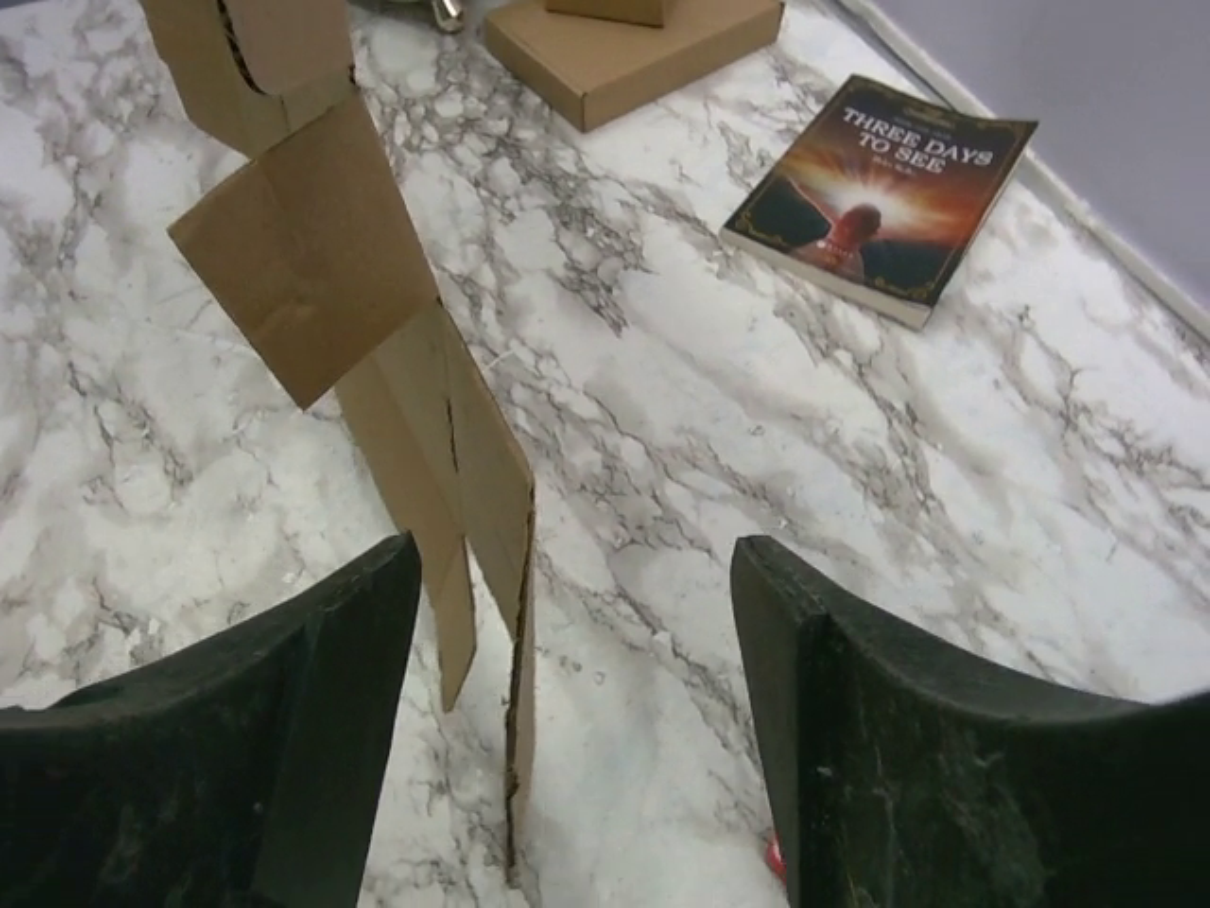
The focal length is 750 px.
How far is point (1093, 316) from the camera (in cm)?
47.3
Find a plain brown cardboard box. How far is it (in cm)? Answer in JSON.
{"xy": [594, 67], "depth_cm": 54.4}
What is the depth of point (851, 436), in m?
0.43
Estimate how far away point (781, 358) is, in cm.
45.4
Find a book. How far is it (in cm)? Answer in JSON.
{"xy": [876, 203], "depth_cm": 50.5}
